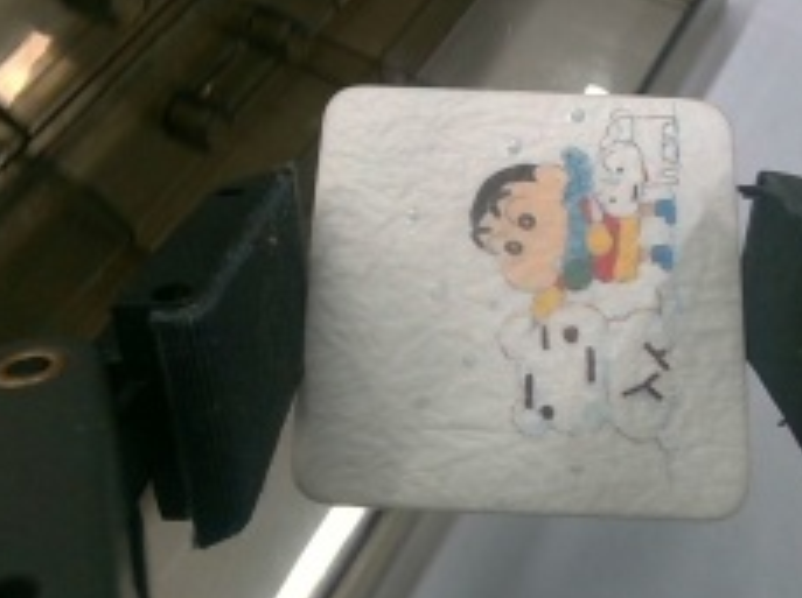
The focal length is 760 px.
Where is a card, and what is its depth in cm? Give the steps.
Position in the image: (527, 375)
Edge pixels: (310, 294), (741, 310)
Apparent size = √((741 − 310)² + (310 − 294)²) = 431 px
Real size ≈ 5.5 cm
Distance = focal length × real size / apparent size = 760 × 5.5 / 431 = 9.7 cm
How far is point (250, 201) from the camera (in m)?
0.093
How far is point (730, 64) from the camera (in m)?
0.209
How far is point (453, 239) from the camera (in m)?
0.097
